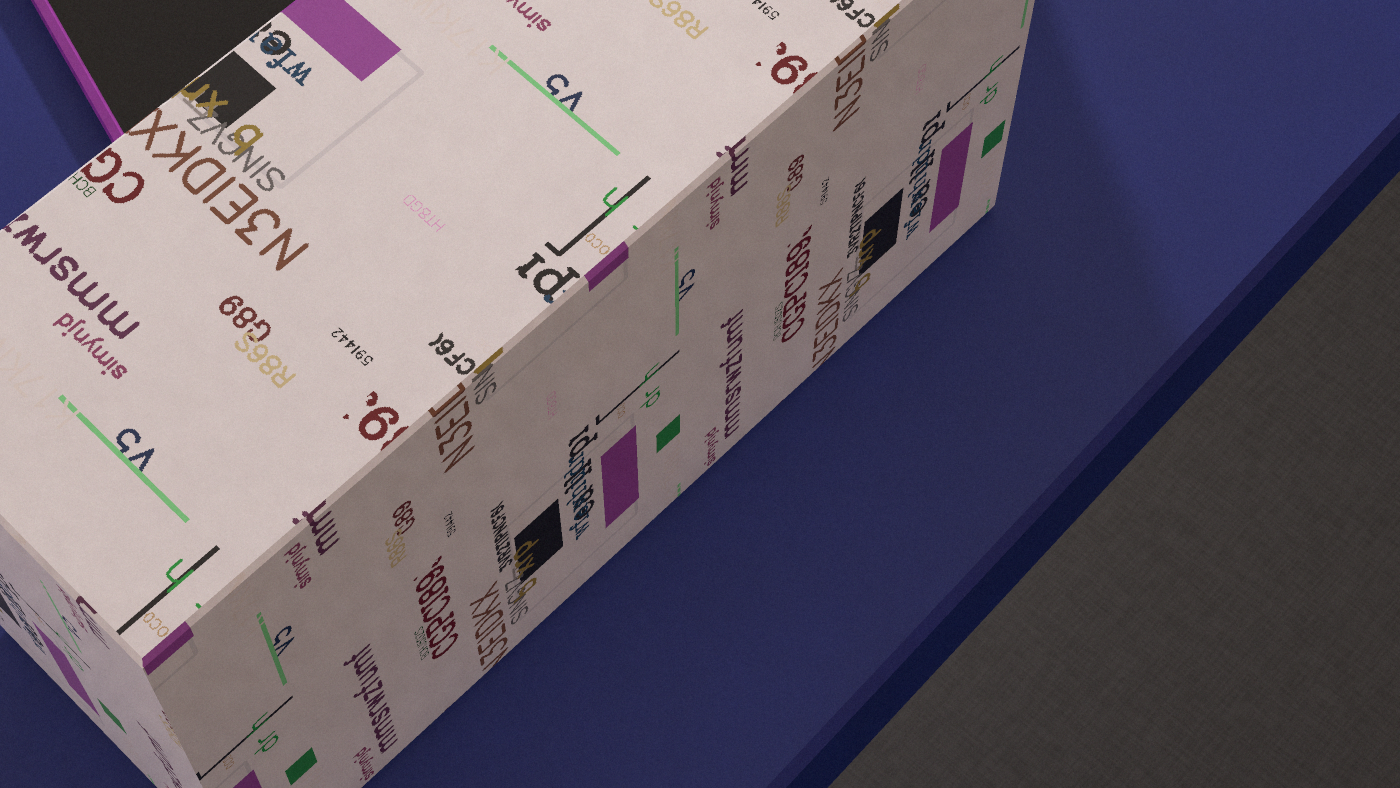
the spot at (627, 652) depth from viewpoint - 431 mm.
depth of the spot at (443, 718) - 426 mm.
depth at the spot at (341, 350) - 349 mm.
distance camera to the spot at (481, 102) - 367 mm.
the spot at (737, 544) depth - 440 mm.
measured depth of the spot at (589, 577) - 436 mm.
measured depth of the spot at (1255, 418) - 1215 mm.
